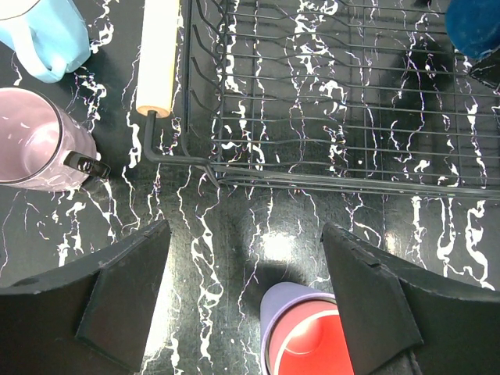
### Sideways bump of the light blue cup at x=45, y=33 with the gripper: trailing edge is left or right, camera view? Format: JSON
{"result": "right"}

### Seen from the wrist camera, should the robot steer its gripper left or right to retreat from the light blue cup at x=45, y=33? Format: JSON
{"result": "right"}

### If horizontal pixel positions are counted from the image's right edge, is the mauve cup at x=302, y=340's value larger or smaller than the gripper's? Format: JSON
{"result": "smaller"}

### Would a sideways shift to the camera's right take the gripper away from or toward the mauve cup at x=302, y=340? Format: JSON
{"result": "toward"}

